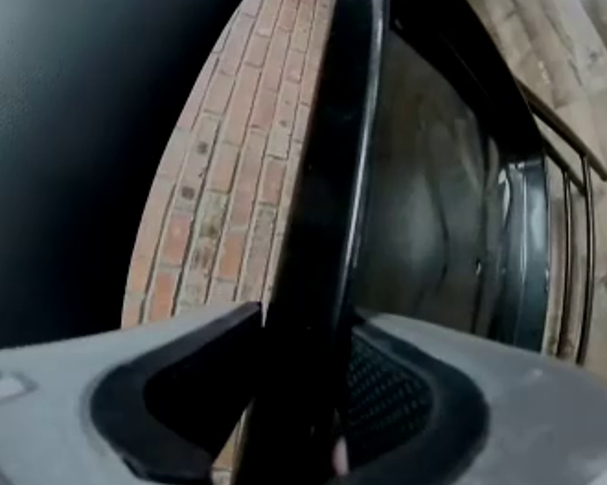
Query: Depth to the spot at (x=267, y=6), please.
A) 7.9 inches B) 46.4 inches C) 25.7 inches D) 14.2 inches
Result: C)
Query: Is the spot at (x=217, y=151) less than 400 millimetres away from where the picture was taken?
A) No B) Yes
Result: A)
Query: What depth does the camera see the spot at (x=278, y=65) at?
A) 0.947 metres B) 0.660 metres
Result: B)
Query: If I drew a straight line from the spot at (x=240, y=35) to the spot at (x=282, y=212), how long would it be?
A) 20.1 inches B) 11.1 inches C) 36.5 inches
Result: A)
